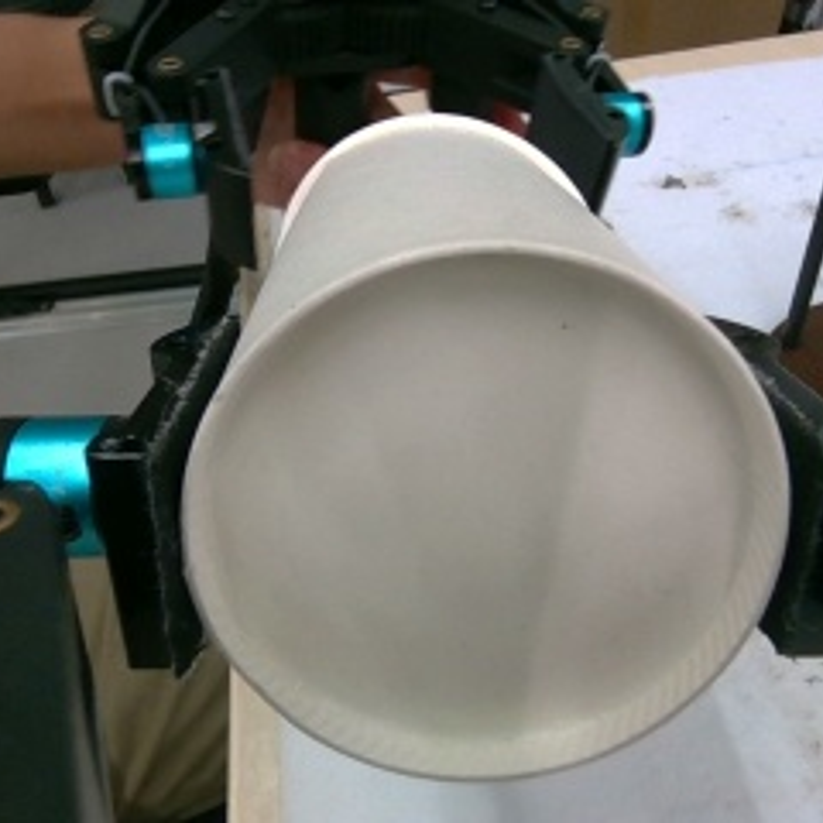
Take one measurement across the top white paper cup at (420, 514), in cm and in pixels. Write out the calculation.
Actual size ~ 5.7 cm
Opposite edges: (254, 681), (654, 281)
Size in pixels = sqrt((654 - 254)**2 + (681 - 281)**2) = 566 px
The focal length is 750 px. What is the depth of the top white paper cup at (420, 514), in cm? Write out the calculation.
Distance from the camera = focal length * actual size / size in pixels = 750 * 5.7 / 566 = 7.6 cm
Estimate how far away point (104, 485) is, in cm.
7.4
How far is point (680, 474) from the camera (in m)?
0.073
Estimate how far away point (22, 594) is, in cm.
6.0
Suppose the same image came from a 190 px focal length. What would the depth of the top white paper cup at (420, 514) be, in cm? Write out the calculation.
Distance from the camera = focal length * actual size / size in pixels = 190 * 5.7 / 566 = 1.9 cm
